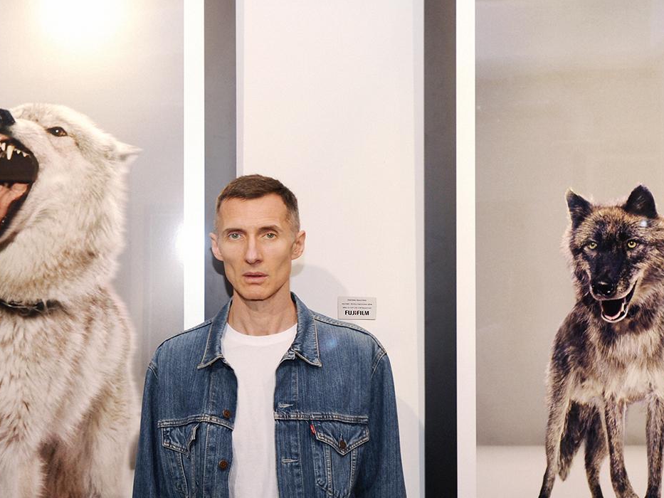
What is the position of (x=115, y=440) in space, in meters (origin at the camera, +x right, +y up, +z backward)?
(-0.52, -0.46, -1.86)

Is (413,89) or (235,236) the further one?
(413,89)

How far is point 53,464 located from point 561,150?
1.45 metres

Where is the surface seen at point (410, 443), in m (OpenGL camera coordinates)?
(0.20, -0.49, -1.96)

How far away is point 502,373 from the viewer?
1954mm

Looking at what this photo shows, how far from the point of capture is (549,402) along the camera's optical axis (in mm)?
1952

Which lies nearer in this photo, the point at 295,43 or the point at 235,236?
the point at 235,236

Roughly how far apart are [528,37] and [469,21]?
150 mm

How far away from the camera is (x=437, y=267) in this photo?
6.43ft

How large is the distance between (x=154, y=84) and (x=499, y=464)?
1255 mm

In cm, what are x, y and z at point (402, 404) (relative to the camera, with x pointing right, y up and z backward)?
(17, -39, -197)

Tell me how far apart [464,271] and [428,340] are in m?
0.19

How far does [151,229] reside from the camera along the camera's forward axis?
1.93 m

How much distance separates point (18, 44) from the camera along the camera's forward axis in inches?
76.5

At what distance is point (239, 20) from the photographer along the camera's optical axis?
2022 millimetres

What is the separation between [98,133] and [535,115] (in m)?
1.07

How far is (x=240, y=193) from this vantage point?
1587mm

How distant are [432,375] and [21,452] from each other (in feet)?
3.32

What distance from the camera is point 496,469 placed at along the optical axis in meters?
1.93

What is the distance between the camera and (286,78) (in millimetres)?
2018

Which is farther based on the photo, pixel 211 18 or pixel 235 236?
pixel 211 18
